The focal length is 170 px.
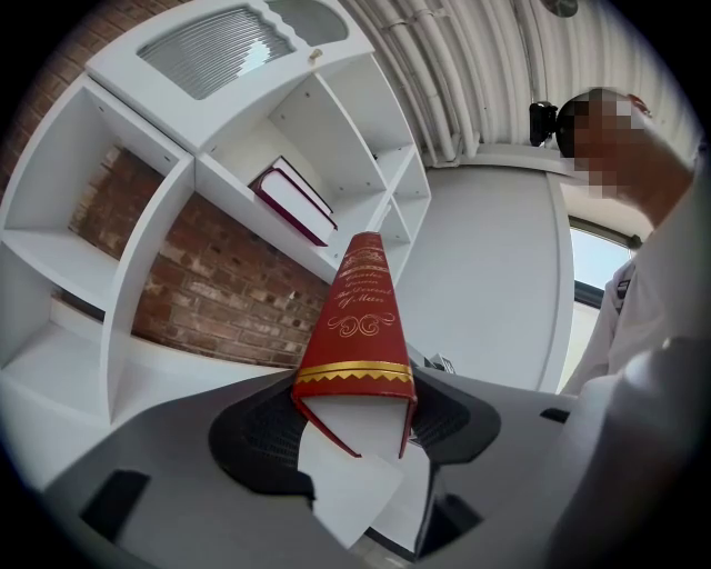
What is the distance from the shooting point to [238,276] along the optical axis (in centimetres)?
49.8

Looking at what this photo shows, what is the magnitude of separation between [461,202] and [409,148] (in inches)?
29.05

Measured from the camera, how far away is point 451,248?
952 mm

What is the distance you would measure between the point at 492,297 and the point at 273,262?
3.411ft

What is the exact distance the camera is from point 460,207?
102.6cm

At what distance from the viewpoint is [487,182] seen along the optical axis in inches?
38.48

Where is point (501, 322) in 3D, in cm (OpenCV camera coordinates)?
(72.4, 18.3, 66.8)

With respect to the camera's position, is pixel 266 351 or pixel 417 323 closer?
pixel 266 351

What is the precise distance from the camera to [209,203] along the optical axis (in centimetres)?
37.1

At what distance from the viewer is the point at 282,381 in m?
0.070

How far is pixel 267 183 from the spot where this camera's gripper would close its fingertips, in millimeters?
284

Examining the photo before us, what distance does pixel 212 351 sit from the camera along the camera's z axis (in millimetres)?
466

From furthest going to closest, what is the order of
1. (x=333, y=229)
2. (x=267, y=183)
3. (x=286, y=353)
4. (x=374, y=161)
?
(x=286, y=353)
(x=374, y=161)
(x=333, y=229)
(x=267, y=183)

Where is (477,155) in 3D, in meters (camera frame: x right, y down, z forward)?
(0.972, -1.047, 0.960)

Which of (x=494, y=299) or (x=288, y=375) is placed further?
(x=494, y=299)

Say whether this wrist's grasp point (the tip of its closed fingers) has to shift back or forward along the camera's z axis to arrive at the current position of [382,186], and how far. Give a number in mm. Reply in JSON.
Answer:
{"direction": "forward", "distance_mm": 377}

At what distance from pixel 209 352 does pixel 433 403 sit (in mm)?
700

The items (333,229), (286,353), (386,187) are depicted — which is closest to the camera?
(333,229)

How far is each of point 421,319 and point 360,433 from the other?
0.897 m

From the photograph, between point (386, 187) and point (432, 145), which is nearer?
point (386, 187)

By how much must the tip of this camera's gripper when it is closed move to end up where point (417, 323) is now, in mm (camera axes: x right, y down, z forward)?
(336, 159, 780)

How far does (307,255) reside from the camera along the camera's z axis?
1.364 ft

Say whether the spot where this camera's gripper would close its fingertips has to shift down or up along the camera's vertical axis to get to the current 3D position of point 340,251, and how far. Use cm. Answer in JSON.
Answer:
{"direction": "up", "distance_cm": 15.4}

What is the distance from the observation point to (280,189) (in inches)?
9.49

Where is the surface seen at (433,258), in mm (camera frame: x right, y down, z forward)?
(493, -174, 992)

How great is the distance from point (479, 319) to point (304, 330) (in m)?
0.874

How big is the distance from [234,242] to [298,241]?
300 mm
